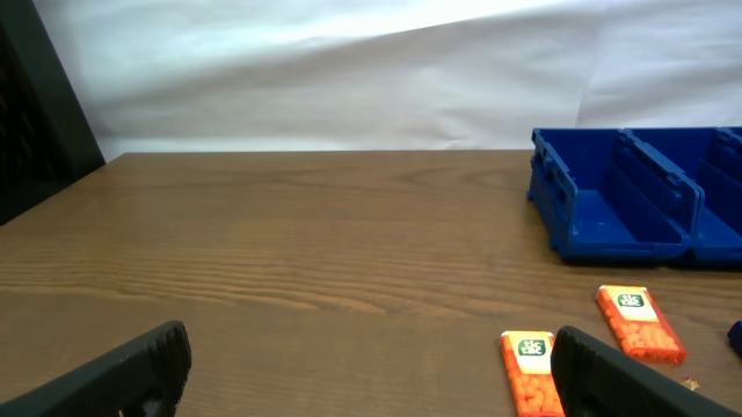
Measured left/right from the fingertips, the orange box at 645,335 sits 201 mm right.
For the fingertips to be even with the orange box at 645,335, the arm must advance 149 mm.
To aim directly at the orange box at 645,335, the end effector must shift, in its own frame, down.
